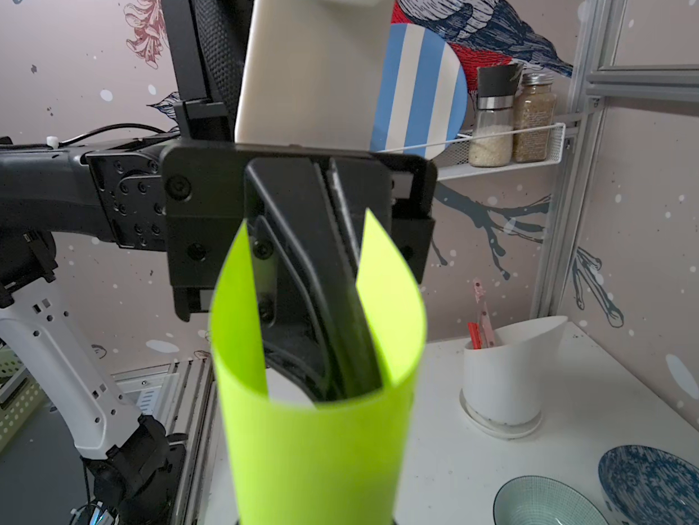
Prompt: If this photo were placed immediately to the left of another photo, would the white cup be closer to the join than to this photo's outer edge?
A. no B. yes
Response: B

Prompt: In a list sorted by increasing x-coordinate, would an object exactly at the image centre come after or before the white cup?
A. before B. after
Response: A

